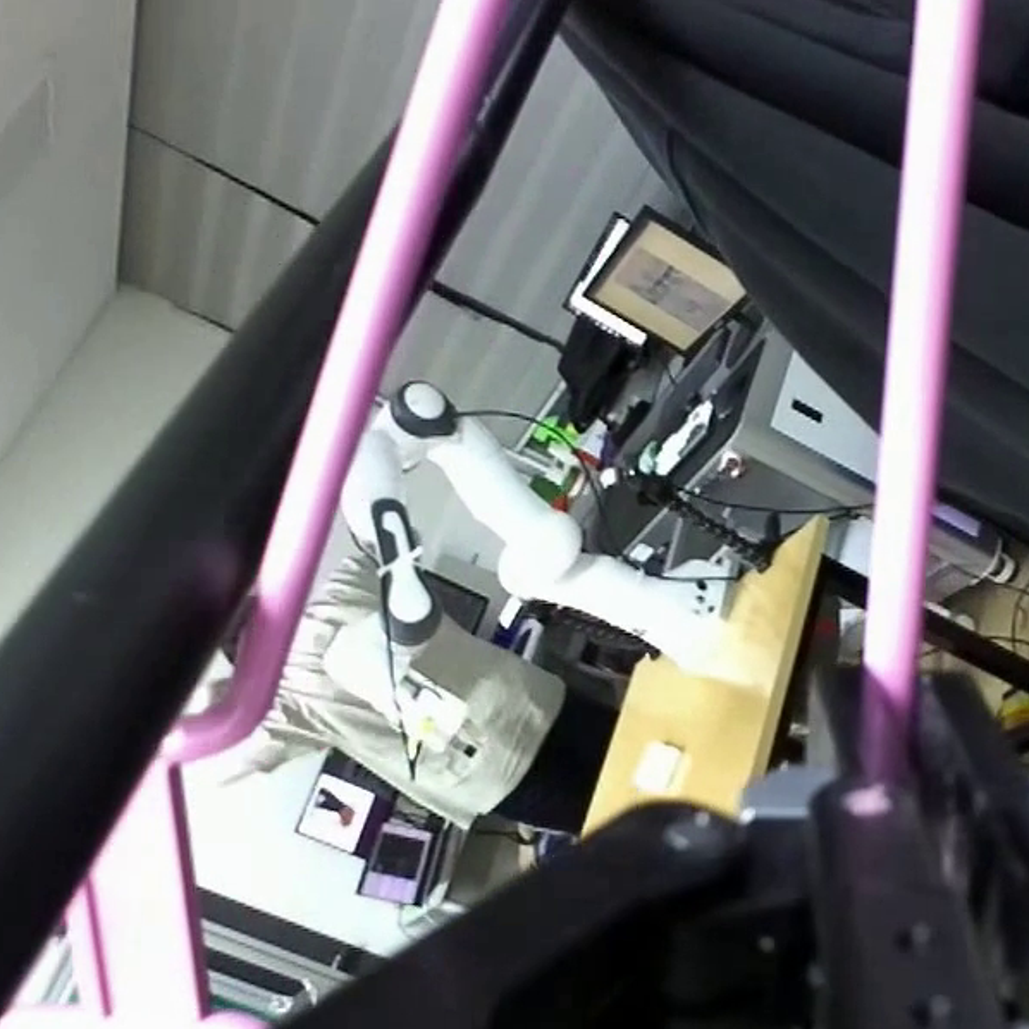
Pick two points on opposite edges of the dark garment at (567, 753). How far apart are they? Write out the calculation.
Actual size ≈ 31.4 cm
Opposite edges: (534, 827), (593, 699)
Size in pixels = √((593 - 534)² + (827 - 699)²) = 141 px
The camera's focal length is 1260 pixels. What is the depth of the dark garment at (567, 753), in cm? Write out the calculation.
Distance = focal length · actual size / size in pixels = 1260 · 31.4 / 141 = 280.6 cm
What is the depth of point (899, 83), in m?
0.433
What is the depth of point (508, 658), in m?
2.336
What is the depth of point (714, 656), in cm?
233.2
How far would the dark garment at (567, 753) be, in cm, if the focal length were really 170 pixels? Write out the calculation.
Distance = focal length · actual size / size in pixels = 170 · 31.4 / 141 = 37.9 cm
